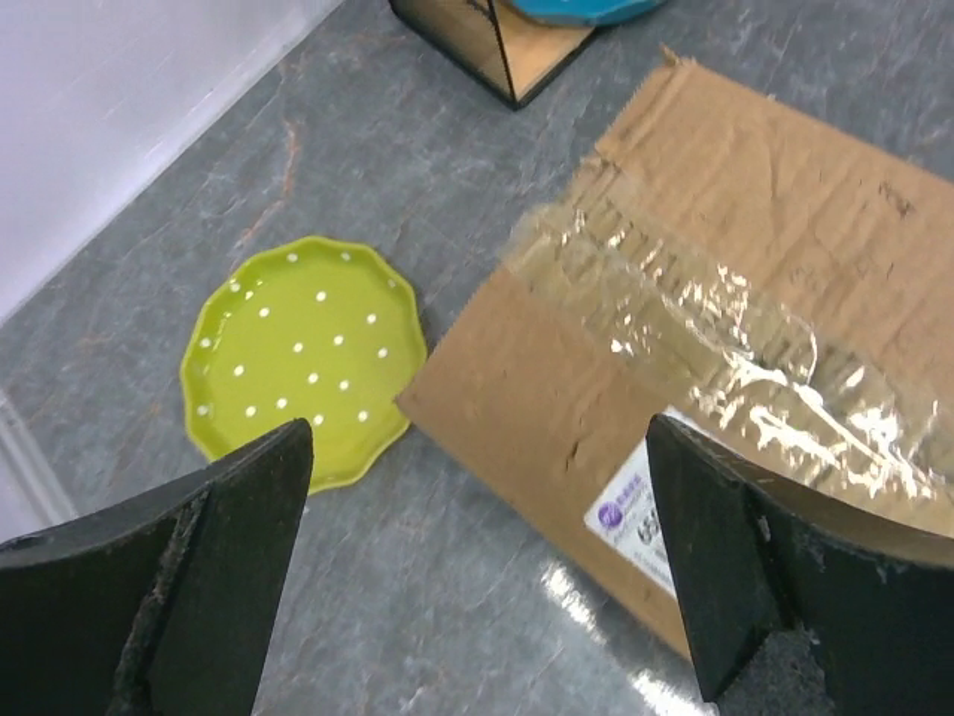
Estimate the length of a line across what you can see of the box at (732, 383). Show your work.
Actual size ≈ 18.7 cm
Endpoints: (577, 563), (918, 170)
Size in the image = √((918 − 577)² + (563 − 170)²) = 520 px
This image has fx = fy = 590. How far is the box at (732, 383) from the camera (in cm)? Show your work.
Depth = focal length × actual size ÷ size in the image = 590 × 18.7 ÷ 520 = 21.2 cm
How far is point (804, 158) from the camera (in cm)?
21.8
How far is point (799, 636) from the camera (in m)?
0.077
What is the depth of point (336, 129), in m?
0.497
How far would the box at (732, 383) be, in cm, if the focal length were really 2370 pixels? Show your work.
Depth = focal length × actual size ÷ size in the image = 2370 × 18.7 ÷ 520 = 85.2 cm
